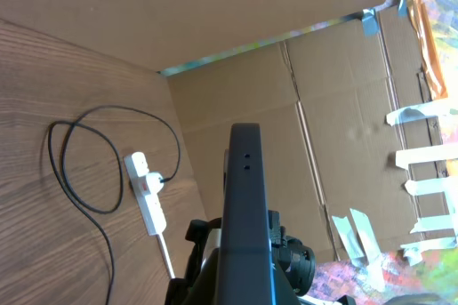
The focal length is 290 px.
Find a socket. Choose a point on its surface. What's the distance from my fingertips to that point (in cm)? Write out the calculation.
Where the fingertips would meet: at (245, 262), depth: about 9.5 cm
Socket: at (148, 200), depth: about 69.9 cm
Forward = object depth - fingertip depth = 69.9 - 9.5 = 60.4 cm
Right of the fingertips: about -24.1 cm
Down from the fingertips: about 6.3 cm
Distance = sqrt(forward^2 + right^2 + down^2) = sqrt(60.4^2 + (-24.1)^2 + 6.3^2) = 65.3 cm
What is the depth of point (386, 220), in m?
1.016
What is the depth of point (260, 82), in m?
1.011
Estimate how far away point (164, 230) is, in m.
0.784
